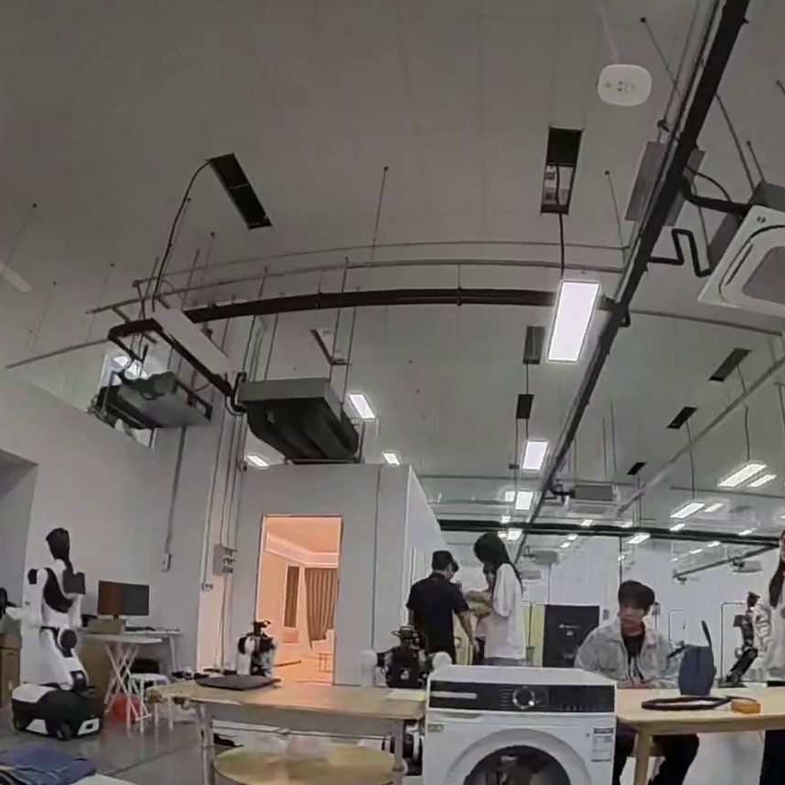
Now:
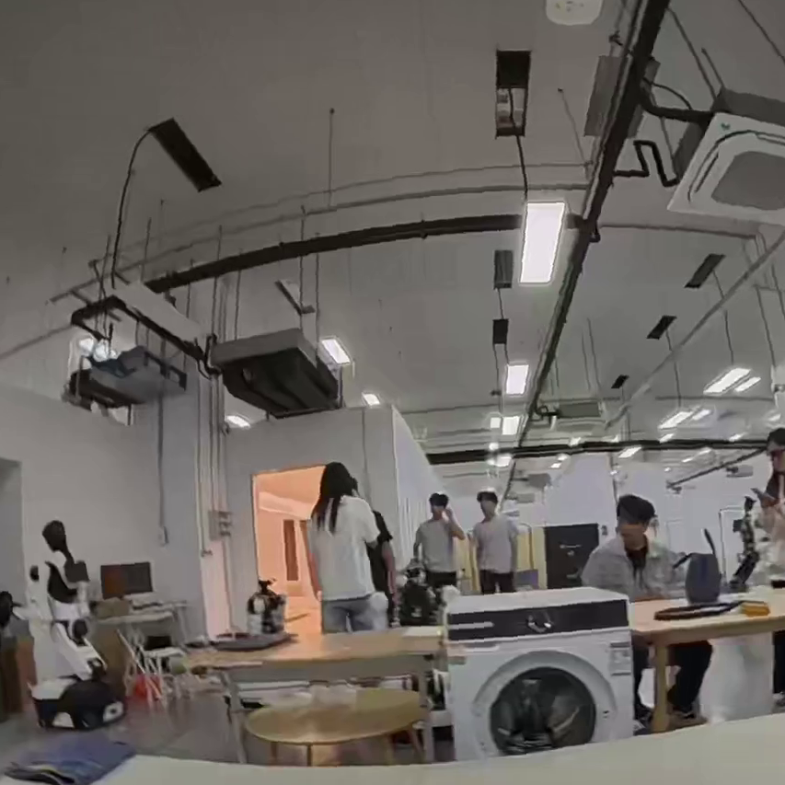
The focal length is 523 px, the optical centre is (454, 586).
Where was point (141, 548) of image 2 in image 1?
[142, 571]
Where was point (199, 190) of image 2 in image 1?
[249, 227]
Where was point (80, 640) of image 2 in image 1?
[67, 650]
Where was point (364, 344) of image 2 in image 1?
[390, 403]
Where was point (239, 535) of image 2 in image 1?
[242, 573]
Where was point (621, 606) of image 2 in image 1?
[609, 692]
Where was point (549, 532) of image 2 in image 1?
[550, 610]
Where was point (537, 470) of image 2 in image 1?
[546, 548]
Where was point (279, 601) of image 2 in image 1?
[270, 644]
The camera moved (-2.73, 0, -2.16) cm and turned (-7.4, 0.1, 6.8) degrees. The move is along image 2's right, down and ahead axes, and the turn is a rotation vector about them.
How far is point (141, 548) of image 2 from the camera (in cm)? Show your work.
In image 1: (142, 571)
Lens distortion: too large to triangulate
Depth by eye ≈ 564.5 cm
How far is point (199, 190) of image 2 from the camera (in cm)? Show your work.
In image 1: (249, 227)
Lens distortion: too large to triangulate
Depth by eye ≈ 419.9 cm
